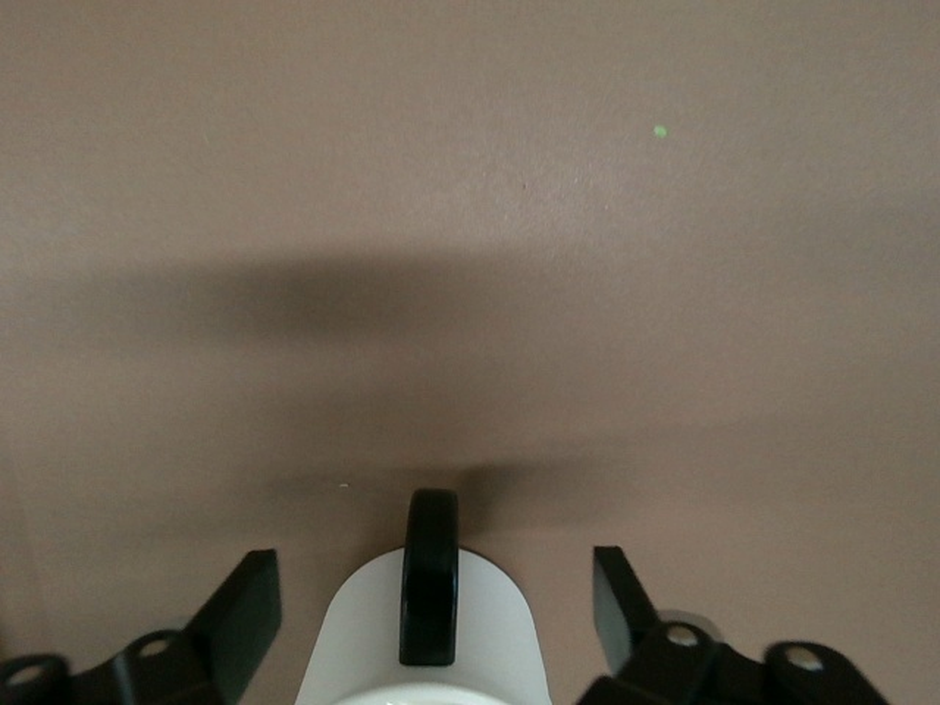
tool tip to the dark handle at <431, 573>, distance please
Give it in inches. Roughly 0.2 inches.
